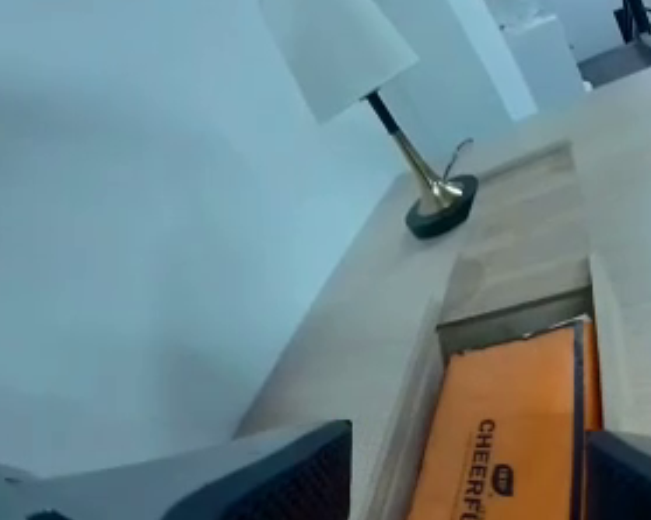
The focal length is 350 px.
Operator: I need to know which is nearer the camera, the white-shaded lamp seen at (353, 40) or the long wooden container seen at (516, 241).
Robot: The long wooden container.
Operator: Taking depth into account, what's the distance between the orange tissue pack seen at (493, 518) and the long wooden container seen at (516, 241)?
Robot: Approx. 0.183 metres.
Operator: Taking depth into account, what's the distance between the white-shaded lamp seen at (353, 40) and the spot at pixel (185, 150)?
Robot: Approx. 0.306 metres.
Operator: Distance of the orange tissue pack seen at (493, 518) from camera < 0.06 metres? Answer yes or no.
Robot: No.
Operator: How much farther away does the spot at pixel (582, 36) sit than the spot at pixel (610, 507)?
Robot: Approx. 3.393 metres.
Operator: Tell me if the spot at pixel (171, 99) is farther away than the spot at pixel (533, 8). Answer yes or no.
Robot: No.
